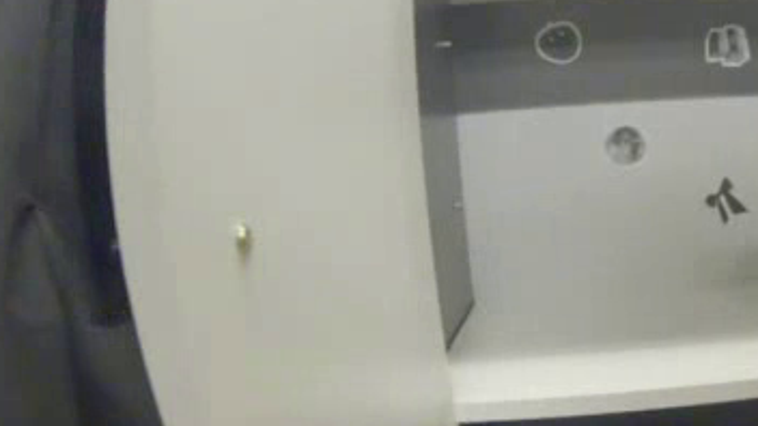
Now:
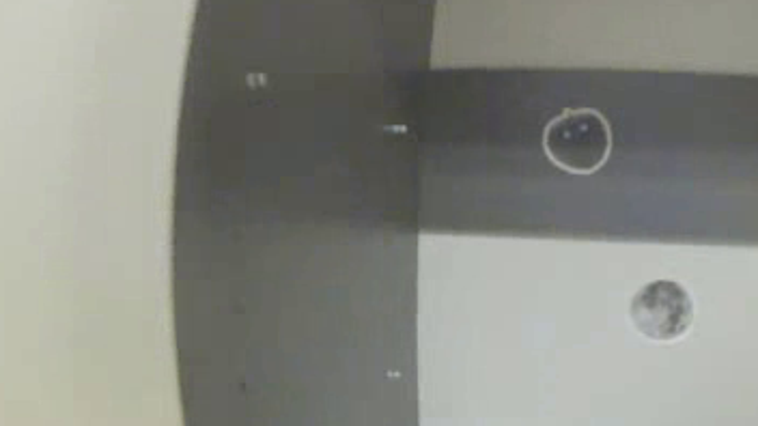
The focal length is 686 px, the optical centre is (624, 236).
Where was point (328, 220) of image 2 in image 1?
out of view
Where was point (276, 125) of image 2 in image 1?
out of view
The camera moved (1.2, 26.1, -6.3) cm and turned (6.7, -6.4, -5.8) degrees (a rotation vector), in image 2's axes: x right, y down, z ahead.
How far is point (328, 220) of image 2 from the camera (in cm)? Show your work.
Match in image 1: out of view, so can't triangulate
Depth by eye ~ 30.0 cm
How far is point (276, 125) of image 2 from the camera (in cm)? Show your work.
Match in image 1: out of view, so can't triangulate
Depth by eye ~ 24.6 cm
